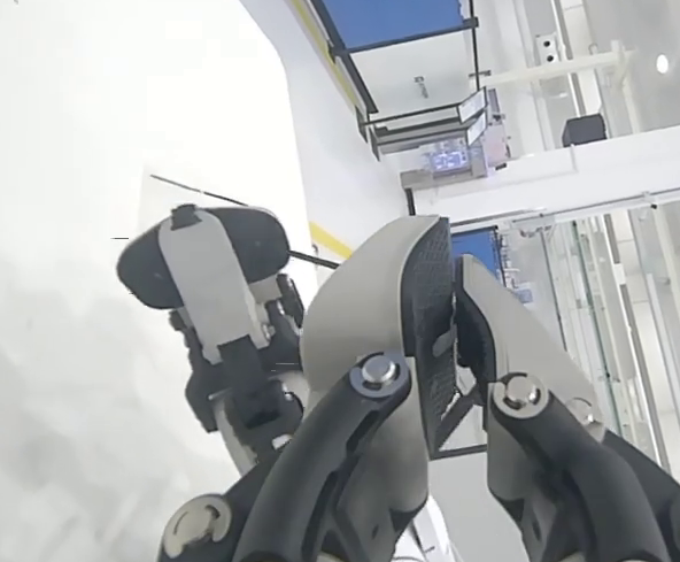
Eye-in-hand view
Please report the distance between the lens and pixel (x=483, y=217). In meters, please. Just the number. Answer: 3.37
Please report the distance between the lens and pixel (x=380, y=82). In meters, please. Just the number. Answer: 3.20
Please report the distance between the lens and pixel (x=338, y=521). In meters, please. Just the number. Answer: 0.08
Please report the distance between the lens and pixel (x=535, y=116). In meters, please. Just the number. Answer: 4.21
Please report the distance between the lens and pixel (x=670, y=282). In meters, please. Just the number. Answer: 4.11
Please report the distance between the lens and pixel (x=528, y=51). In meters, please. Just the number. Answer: 4.13
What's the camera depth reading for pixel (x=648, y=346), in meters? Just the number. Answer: 4.36
